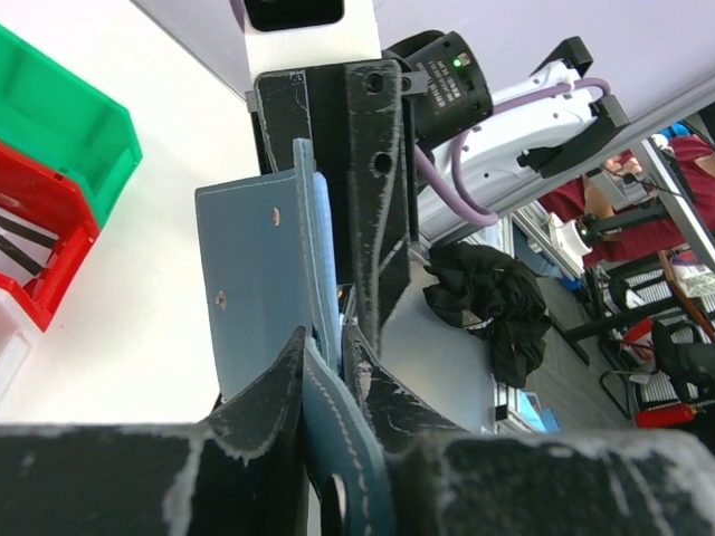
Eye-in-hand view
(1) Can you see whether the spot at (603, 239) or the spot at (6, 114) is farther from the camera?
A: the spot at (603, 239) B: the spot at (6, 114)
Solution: A
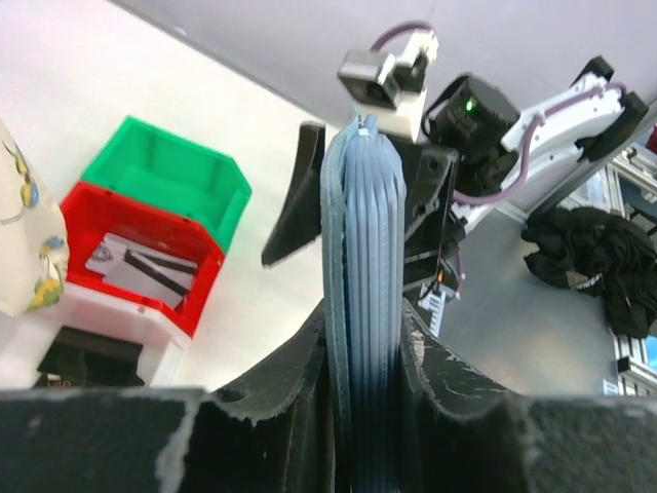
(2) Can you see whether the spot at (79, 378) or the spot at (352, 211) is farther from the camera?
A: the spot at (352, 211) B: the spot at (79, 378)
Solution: B
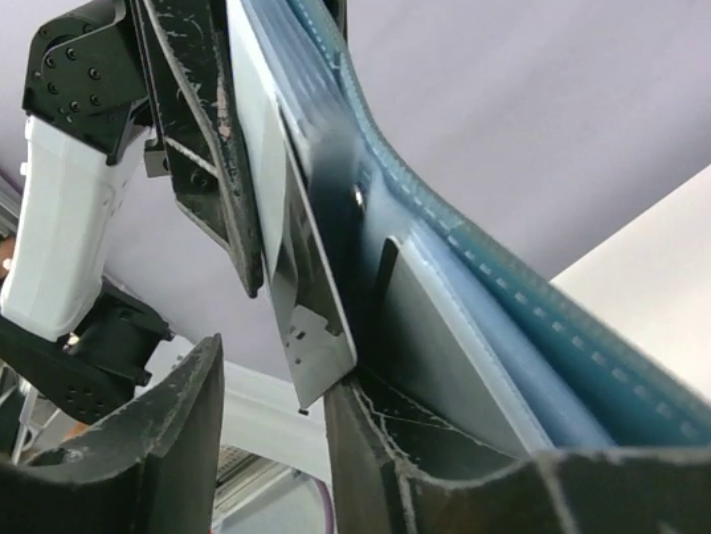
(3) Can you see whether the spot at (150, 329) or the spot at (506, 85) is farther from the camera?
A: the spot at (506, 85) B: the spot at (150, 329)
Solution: A
